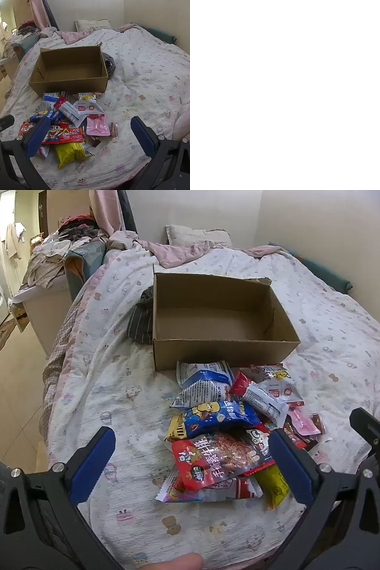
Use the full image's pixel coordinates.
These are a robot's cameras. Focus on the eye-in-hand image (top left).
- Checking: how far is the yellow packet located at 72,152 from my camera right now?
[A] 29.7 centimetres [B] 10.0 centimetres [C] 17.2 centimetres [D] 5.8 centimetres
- [C] 17.2 centimetres
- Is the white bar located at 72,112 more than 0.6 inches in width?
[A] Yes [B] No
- [A] Yes
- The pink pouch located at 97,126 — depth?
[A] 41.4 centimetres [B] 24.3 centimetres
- [B] 24.3 centimetres
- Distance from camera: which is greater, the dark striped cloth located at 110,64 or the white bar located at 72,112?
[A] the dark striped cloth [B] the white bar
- [A] the dark striped cloth
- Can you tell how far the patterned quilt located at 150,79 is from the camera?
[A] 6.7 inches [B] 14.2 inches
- [B] 14.2 inches
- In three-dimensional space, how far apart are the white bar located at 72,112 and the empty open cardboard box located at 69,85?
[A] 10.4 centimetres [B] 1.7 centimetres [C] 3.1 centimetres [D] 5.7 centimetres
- [A] 10.4 centimetres
